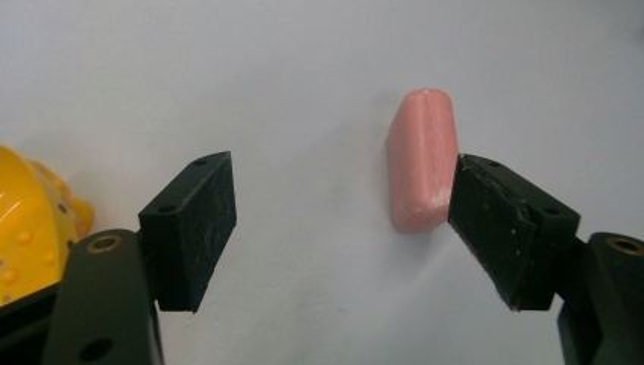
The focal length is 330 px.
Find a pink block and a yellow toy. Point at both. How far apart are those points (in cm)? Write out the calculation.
Pink block: pixel (421, 160), depth ≈ 17.7 cm
Yellow toy: pixel (34, 221), depth ≈ 18.8 cm
Offset across the image ≈ 22.1 cm
Depth offset = 18.8 − 17.7 = 1.1 cm
Distance = √(offset across the image² + depth offset²) = √(22.1² + 1.1²) = 22.1 cm
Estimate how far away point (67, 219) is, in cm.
16.6
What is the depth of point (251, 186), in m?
0.224
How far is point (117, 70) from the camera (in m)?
0.254
